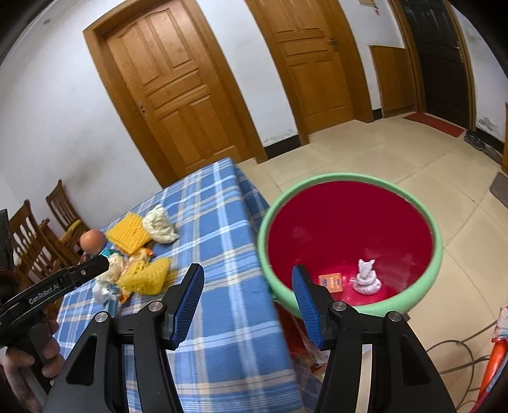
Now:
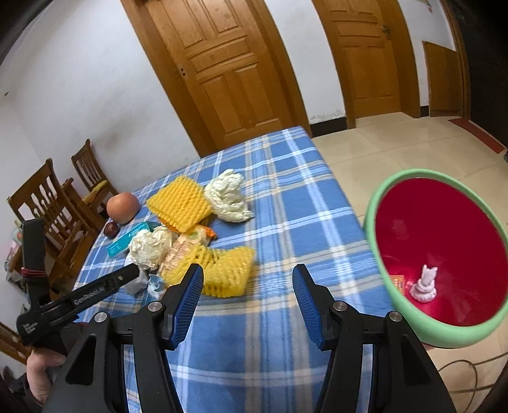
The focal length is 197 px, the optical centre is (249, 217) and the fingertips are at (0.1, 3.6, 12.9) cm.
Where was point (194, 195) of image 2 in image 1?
[140, 226]
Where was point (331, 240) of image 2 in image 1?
[225, 247]
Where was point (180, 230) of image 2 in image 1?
[129, 252]
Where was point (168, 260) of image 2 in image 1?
[122, 274]
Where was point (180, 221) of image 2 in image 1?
[128, 246]
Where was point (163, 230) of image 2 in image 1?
[117, 255]
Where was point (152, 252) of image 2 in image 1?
[108, 270]
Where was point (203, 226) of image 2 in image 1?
[145, 248]
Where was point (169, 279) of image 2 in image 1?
[121, 286]
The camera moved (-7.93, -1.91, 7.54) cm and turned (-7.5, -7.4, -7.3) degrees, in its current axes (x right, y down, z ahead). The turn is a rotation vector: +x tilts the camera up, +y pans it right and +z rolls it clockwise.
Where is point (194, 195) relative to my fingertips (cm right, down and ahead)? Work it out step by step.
Same point in image 1: (140, 226)
Lens distortion: too large to triangulate
Depth by eye ≈ 26.0 cm
Right of the camera ≈ -7.5 cm
Down from the camera ≈ -3.0 cm
Offset = (right, down, depth) - fingertips = (-7.5, -3.0, 26.0) - (0.1, 3.6, 12.9) = (-7.6, -6.6, 13.1) cm
Between the fingers? no
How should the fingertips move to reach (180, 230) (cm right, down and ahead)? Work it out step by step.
Same point in image 1: (129, 252)
Lens distortion: too large to triangulate
Depth by eye ≈ 22.2 cm
Right of the camera ≈ -8.2 cm
Down from the camera ≈ 1.6 cm
Offset = (right, down, depth) - fingertips = (-8.2, 1.6, 22.2) - (0.1, 3.6, 12.9) = (-8.3, -2.0, 9.3) cm
Between the fingers? no
